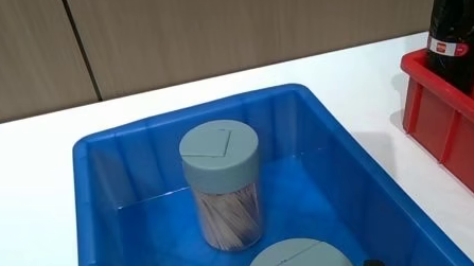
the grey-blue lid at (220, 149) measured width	4.3 centimeters
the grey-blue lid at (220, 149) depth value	24.0 centimeters
